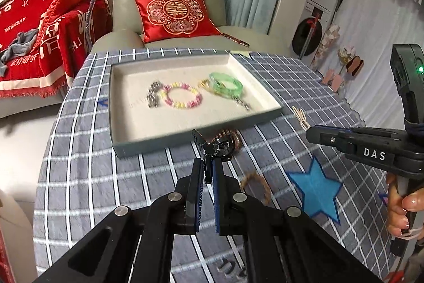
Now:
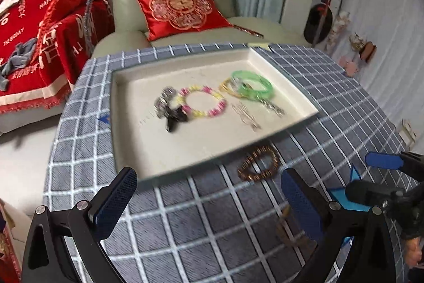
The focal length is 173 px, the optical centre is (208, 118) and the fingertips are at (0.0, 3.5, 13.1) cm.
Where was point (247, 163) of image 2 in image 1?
[213, 140]
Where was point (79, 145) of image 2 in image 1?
[79, 121]
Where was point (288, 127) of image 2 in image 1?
[251, 116]
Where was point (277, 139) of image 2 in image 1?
[243, 128]
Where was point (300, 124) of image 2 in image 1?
[265, 117]
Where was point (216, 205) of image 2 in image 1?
[186, 171]
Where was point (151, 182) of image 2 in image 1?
[136, 149]
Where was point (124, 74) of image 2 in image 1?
[120, 68]
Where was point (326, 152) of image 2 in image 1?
[287, 142]
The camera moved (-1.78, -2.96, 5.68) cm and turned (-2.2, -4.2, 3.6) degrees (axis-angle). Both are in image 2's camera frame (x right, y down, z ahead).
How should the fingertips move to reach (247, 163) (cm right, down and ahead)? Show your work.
Same point in image 1: (213, 140)
Lens distortion: small
With the camera's turn undone = (213, 140) rotated by (2.2, 4.2, -3.6) degrees = (227, 133)
Parallax in y = 133 - 163 = -30 px
Pixels from centre = 133 - 118 = 15 px
Depth = (focal length * move down - pixels from centre * move ahead) / parallax = (173 * (-2.96) - 15 * 5.68) / (-30) = (-512.08 - 85.2) / (-30) = -597.28 / (-30) = 19.9 cm
Right of the camera: about 4.7 cm
Down from the camera: about 5.4 cm
Offset = (right, down, depth) - fingertips = (4.7, 5.4, 19.9) - (0.0, 3.5, 13.1) = (4.7, 1.9, 6.8) cm
If I closed now, would that point be between the fingertips? no
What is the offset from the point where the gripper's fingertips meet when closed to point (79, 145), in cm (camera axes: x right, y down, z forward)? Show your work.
Same point in image 1: (79, 121)
Lens distortion: too large to triangulate
Estimated depth: about 19.6 cm
Right of the camera: about -18.6 cm
Down from the camera: about 3.9 cm
Offset = (right, down, depth) - fingertips = (-18.6, 3.9, 19.6) - (0.0, 3.5, 13.1) = (-18.6, 0.4, 6.5) cm
If I closed now, would that point be between the fingertips? no
